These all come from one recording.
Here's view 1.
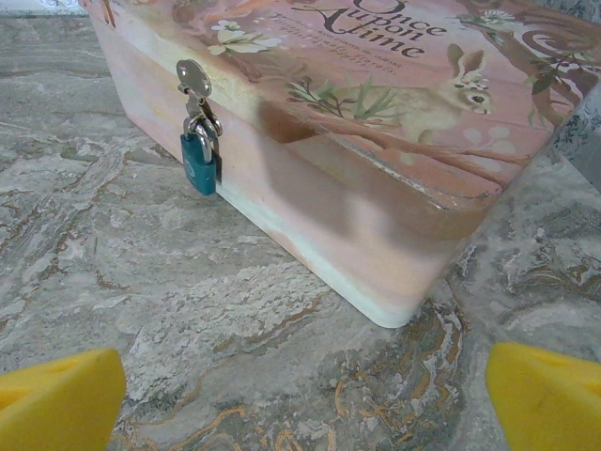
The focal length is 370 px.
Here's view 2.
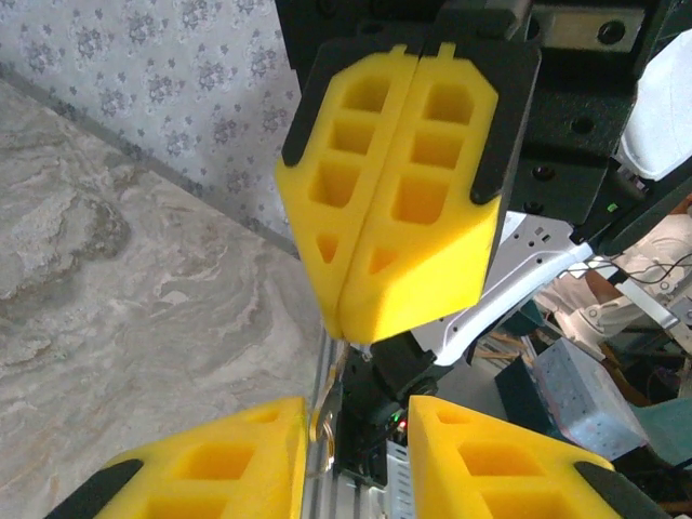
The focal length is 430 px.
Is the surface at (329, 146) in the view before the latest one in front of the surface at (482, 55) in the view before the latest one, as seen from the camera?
yes
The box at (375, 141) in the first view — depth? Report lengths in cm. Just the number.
11.8
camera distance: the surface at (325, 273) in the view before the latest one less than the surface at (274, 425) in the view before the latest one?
no
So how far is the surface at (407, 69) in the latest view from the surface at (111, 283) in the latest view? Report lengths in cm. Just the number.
48.2
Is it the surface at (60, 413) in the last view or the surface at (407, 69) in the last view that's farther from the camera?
surface at (60, 413) in the last view
